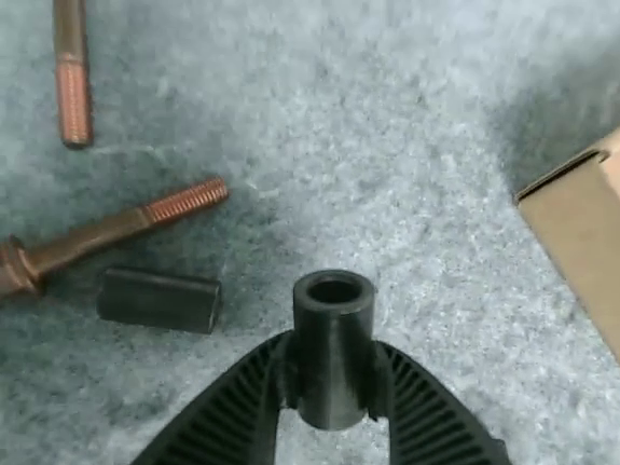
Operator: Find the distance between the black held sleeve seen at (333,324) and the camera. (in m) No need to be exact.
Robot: About 0.11 m.
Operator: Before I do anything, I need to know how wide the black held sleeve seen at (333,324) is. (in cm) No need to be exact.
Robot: About 2 cm.
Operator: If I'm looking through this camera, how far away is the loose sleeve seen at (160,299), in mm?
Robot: About 149 mm.
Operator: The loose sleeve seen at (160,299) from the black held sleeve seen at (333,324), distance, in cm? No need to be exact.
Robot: About 7 cm.
